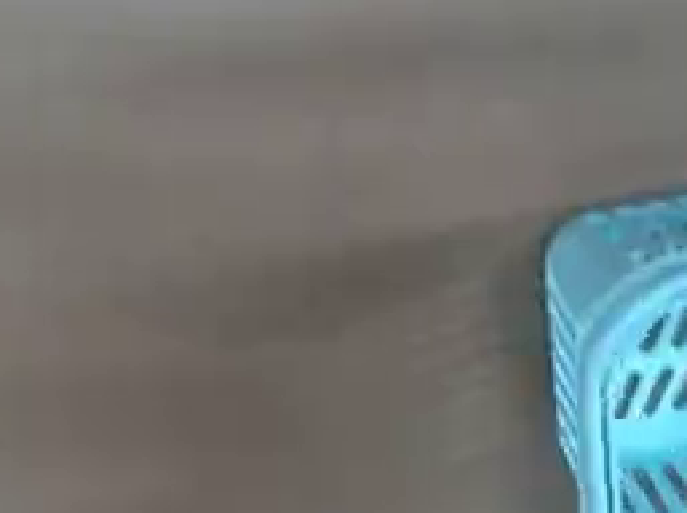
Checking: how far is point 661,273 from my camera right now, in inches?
16.4 in
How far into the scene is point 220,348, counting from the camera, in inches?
22.4 in
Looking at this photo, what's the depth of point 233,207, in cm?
54.1 cm
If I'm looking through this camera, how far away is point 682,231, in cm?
49.7 cm
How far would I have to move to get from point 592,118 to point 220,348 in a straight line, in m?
0.230 m
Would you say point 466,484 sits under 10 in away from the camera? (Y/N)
N
